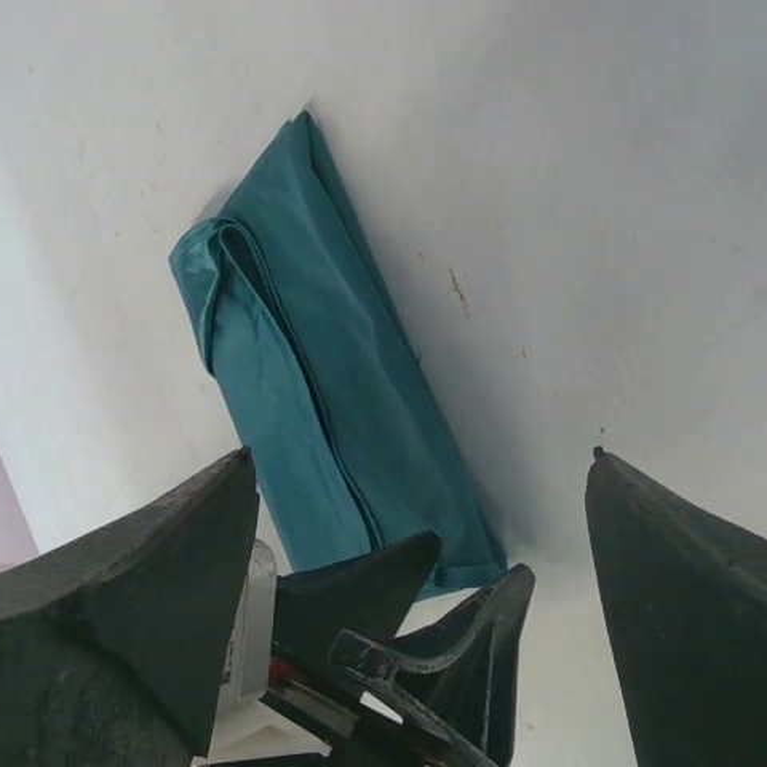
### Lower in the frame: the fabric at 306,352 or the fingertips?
the fingertips

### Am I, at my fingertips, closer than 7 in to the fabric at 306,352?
no

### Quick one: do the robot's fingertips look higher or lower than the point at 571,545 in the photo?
higher

